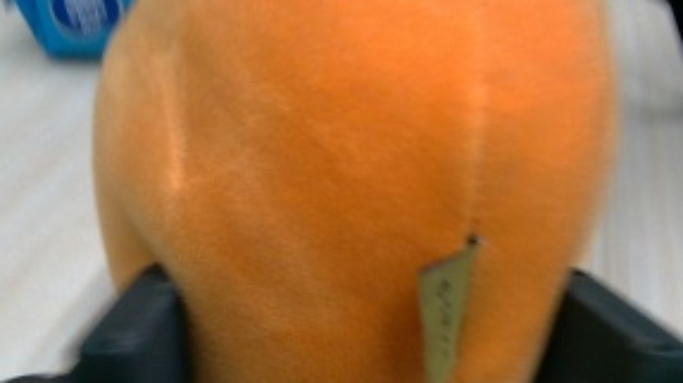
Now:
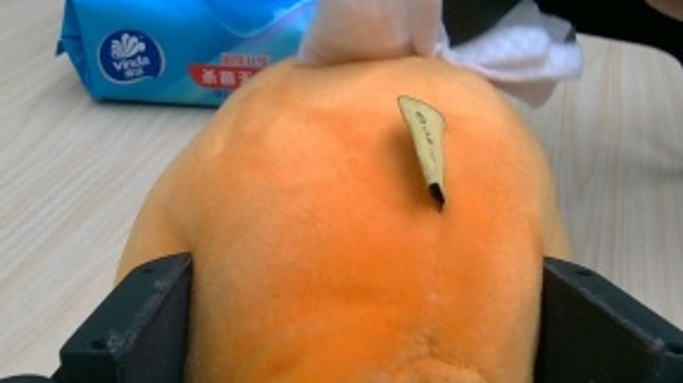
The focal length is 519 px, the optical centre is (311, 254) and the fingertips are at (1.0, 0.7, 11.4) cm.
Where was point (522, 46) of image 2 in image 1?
out of view
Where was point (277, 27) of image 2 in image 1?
out of view
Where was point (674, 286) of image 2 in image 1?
[673, 228]
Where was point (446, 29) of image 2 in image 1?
out of view
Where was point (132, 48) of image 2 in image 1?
out of view
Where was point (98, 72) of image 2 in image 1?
[51, 24]
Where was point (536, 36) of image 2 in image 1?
out of view
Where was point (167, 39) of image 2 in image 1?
out of view
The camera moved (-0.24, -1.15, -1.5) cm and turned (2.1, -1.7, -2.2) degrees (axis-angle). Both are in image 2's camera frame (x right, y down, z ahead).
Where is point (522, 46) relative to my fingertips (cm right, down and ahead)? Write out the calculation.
Match in image 1: out of view, so can't triangulate
Depth by eye ≈ 13.1 cm
Right of the camera = (x − centre x) × depth / focal length = (522 − 311) × 13.1 / 519 = 5.3 cm
Down from the camera = (y − centre y) × depth / focal length = (46 − 254) × 13.1 / 519 = -5.3 cm
Offset = (right, down, depth) − fingertips = (5.3, -5.3, 13.1) − (1.0, 0.7, 11.4) = (4.3, -6.0, 1.7) cm
Would closing now pinch that exact spot? no
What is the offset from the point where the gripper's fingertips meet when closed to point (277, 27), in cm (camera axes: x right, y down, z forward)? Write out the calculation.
Match in image 1: out of view, so can't triangulate
Depth by eye ≈ 25.9 cm
Right of the camera = (x − centre x) × depth / focal length = (277 − 311) × 25.9 / 519 = -1.7 cm
Down from the camera = (y − centre y) × depth / focal length = (27 − 254) × 25.9 / 519 = -11.3 cm
Offset = (right, down, depth) − fingertips = (-1.7, -11.3, 25.9) − (1.0, 0.7, 11.4) = (-2.7, -12.0, 14.5) cm
Would closing now pinch that exact spot? no
